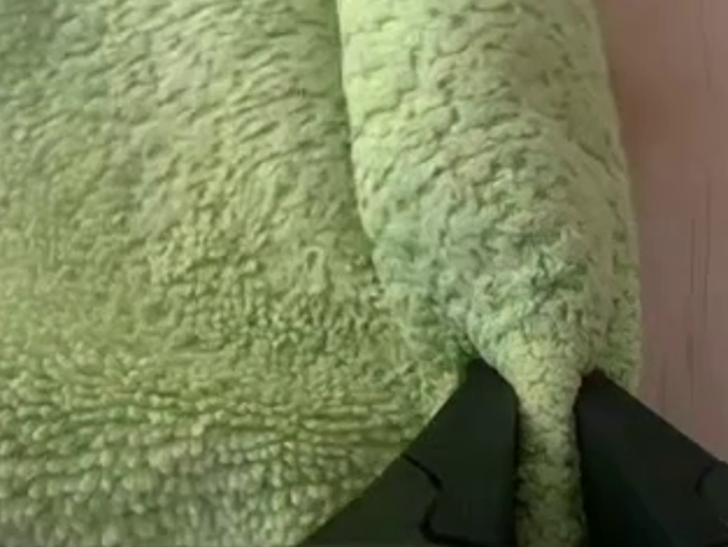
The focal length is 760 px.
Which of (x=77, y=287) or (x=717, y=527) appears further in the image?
(x=77, y=287)

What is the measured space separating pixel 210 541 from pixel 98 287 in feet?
0.128

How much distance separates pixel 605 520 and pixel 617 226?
3.8 centimetres

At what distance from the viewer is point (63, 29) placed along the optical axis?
123 mm

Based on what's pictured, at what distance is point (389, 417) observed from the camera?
100 mm

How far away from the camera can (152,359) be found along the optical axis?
104 mm

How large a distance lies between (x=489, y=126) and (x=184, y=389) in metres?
0.051

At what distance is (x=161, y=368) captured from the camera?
0.103 m

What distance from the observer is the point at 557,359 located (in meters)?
0.087

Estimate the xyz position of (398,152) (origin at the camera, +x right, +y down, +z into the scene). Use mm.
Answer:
(5, -16, 99)

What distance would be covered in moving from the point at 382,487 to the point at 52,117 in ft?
0.266

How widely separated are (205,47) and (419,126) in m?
0.040

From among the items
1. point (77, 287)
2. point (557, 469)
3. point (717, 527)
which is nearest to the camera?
point (717, 527)

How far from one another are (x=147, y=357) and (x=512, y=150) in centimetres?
5.5

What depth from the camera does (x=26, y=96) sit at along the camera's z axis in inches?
4.75

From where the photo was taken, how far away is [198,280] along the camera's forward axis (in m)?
0.109

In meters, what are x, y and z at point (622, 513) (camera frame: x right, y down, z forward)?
(0.025, 0.023, 0.069)

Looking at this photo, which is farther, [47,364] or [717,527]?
[47,364]

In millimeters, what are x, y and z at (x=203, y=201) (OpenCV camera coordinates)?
(-22, -10, 112)

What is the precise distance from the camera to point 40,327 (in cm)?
10.8

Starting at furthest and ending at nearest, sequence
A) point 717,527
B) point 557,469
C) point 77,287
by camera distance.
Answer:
point 77,287 > point 557,469 > point 717,527

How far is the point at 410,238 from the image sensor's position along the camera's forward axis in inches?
3.82
